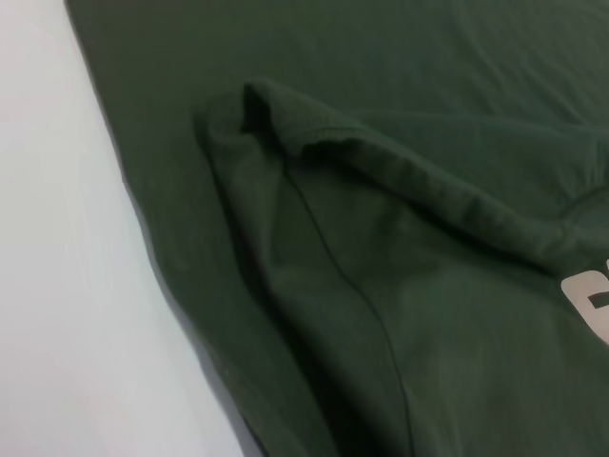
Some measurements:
Is the spot at 308,199 nearer to the camera than the spot at 298,395, or the other way round?
[1] the spot at 298,395
[2] the spot at 308,199
Answer: [1]
Say how far the shirt at 381,315 is from the spot at 20,17.
[1] 20.5 centimetres
[2] 35.3 centimetres
[3] 105.4 centimetres
[4] 61.0 centimetres
Answer: [1]
How far into the scene is the shirt at 381,315, counting from the camera?
[1] 11.5 centimetres
[2] 48.5 centimetres
[3] 23.6 centimetres
[4] 5.6 centimetres
Answer: [3]
Which of these two is further from the camera: the spot at 22,18, the spot at 247,438?
[1] the spot at 22,18
[2] the spot at 247,438
Answer: [1]
